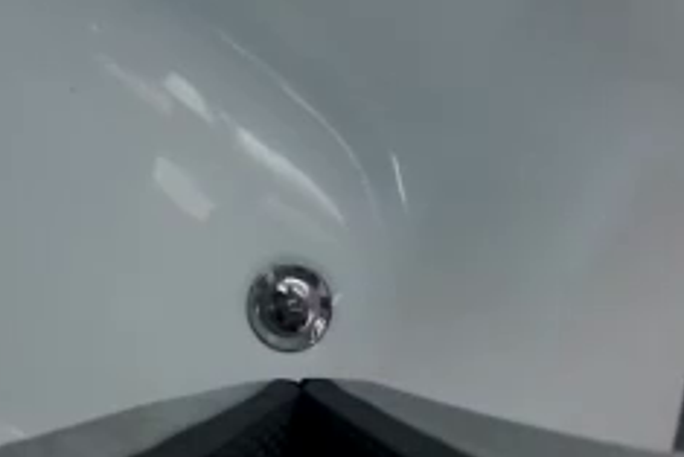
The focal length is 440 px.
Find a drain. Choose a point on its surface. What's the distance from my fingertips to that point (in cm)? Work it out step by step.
Where the fingertips would meet: at (331, 378), depth ≈ 11.0 cm
Drain: at (289, 298), depth ≈ 32.9 cm
Forward = object depth - fingertip depth = 32.9 - 11.0 = 21.9 cm
Right of the fingertips ≈ -1.7 cm
Down from the fingertips ≈ 4.0 cm
Total distance = √(forward² + right² + down²) = √(21.9² + (-1.7)² + 4.0²) = 22.3 cm
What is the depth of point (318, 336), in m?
0.329
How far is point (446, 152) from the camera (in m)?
0.336
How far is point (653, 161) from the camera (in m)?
0.257
